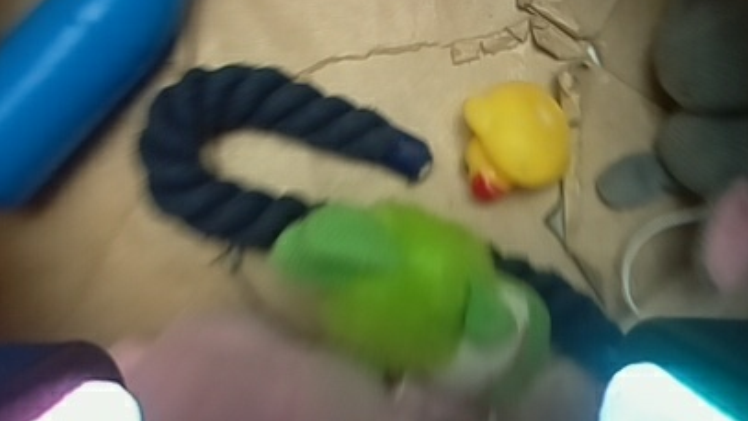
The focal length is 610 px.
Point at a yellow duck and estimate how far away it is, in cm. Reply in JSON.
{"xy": [517, 136], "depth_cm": 17.1}
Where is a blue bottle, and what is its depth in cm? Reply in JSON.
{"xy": [63, 63], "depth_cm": 16.7}
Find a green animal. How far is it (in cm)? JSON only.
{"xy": [401, 287], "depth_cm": 14.3}
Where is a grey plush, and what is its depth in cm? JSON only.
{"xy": [734, 83], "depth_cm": 15.3}
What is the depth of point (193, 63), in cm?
19.3
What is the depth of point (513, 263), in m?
0.188
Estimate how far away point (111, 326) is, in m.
0.192
